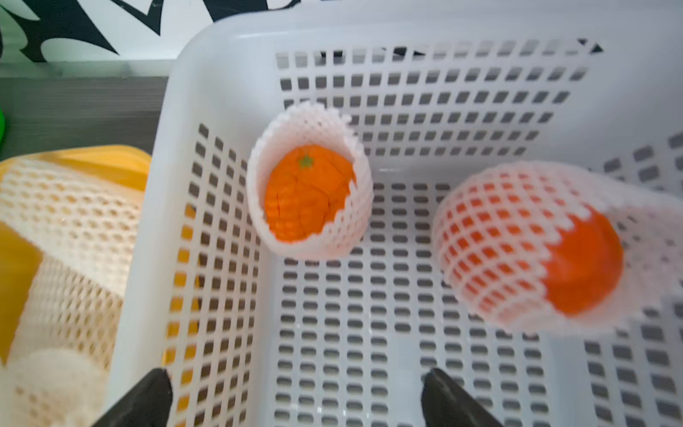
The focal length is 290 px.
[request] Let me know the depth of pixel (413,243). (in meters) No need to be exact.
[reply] approx. 0.22 meters
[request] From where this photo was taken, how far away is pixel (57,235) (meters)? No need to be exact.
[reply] approx. 0.16 meters
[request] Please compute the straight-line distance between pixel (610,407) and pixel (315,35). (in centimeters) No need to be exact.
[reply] approx. 25 centimeters
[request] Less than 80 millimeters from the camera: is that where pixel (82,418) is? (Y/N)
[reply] N
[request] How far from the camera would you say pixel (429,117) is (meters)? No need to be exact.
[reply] approx. 0.19 meters
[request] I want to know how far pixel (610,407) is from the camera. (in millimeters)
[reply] approx. 183 millimeters
